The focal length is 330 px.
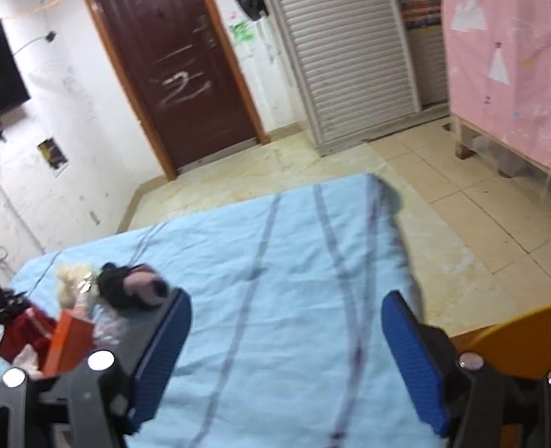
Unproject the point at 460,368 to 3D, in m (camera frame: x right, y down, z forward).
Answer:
(0.046, 0.037, 0.066)

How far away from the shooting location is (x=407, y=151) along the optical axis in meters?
1.800

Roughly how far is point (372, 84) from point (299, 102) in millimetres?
480

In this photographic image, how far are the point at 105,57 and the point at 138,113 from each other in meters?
0.548

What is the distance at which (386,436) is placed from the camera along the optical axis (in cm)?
13.1

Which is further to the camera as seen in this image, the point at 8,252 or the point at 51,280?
the point at 8,252

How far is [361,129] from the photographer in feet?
6.624

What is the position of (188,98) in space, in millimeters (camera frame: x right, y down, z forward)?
(-690, -984, 2384)

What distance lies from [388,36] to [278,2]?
27.68 inches

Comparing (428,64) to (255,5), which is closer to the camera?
(255,5)

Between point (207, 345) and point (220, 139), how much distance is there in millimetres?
2537

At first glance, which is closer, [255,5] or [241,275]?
[241,275]

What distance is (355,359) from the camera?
174 millimetres

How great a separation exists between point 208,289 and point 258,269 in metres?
0.046

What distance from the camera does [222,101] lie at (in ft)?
7.962

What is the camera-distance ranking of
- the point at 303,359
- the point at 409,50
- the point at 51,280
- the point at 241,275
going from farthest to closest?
the point at 409,50 → the point at 51,280 → the point at 241,275 → the point at 303,359

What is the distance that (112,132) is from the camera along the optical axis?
2.382 m

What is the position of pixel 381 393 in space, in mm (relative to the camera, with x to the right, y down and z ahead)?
(55, 91, 152)

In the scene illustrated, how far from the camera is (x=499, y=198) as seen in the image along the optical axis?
1.225m

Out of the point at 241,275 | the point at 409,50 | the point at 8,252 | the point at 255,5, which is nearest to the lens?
the point at 241,275

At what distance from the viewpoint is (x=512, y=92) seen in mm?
965

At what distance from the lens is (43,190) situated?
1438 mm

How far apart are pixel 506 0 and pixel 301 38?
115.6cm
